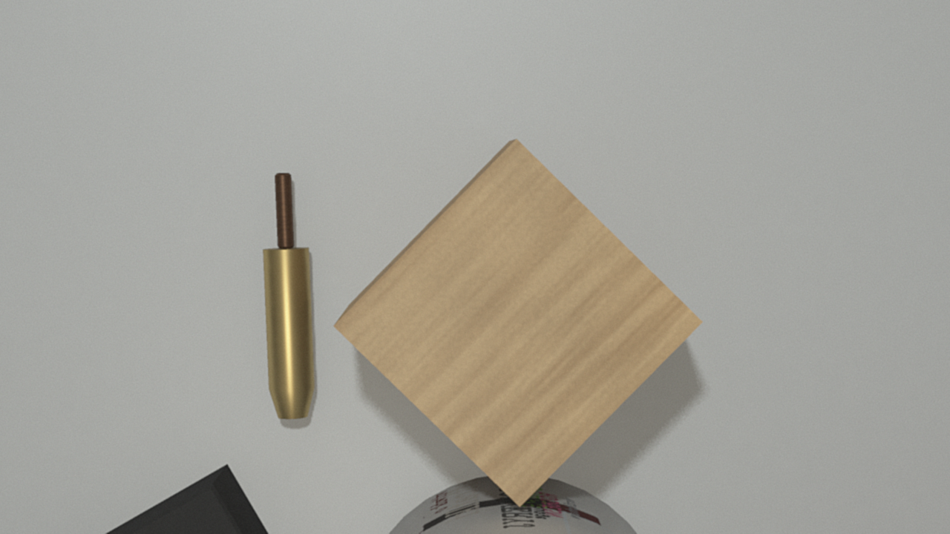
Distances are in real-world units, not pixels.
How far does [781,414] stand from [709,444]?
0.062ft

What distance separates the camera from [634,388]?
369 mm

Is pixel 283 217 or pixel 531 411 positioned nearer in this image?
pixel 531 411

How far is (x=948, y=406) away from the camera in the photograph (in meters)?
0.42

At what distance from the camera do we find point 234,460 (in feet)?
1.39

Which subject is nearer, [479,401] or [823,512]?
[479,401]

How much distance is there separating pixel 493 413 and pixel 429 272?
3.3 cm

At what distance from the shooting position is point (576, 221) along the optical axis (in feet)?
1.20

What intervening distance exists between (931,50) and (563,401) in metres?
0.13

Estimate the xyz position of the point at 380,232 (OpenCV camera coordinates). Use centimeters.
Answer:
(-2.3, -0.8, 42.1)

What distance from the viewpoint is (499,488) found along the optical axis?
1.318 feet

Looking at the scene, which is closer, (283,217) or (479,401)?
(479,401)

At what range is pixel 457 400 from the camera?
0.37 metres

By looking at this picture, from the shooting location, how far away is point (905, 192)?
0.42 meters

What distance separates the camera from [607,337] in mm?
368

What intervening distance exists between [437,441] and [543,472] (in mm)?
60

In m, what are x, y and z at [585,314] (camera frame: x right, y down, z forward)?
(0.023, 0.010, 0.368)

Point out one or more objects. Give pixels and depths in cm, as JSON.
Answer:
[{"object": "plug", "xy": [288, 313], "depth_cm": 41.1}]
